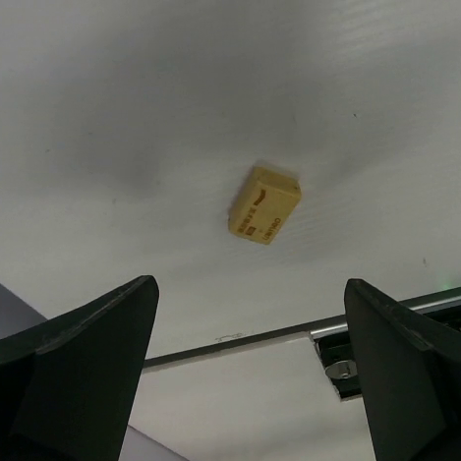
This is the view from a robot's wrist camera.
- how far do I still have to push forward to be even with the small yellow eraser
Answer in a sentence.
- The gripper's remaining advance to be level with the small yellow eraser is 3.8 cm.
- Sideways adjustment for the small yellow eraser? Answer in a sentence.
- Measured left/right from the fingertips, the small yellow eraser sits 0.7 cm right.
